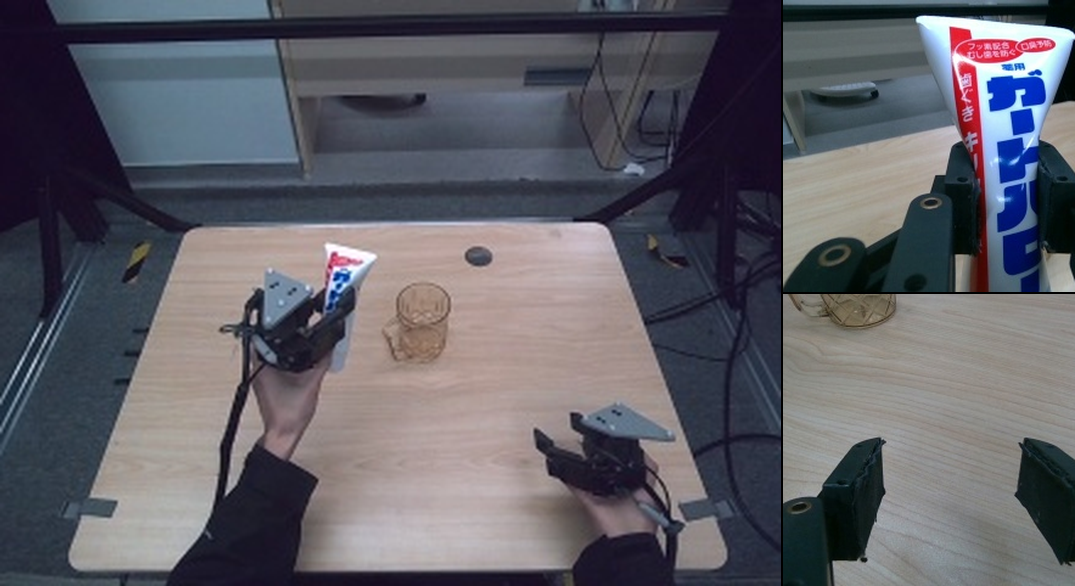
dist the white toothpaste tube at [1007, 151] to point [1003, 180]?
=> 0.9 centimetres
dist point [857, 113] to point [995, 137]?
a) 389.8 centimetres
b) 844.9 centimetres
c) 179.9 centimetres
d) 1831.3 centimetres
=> c
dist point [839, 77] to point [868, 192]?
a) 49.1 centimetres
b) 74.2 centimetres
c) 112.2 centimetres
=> c
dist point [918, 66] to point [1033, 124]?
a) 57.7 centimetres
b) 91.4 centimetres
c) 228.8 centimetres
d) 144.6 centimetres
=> d
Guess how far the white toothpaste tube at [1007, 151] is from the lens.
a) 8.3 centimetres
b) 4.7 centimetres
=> a
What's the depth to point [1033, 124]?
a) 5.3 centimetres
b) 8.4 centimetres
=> b
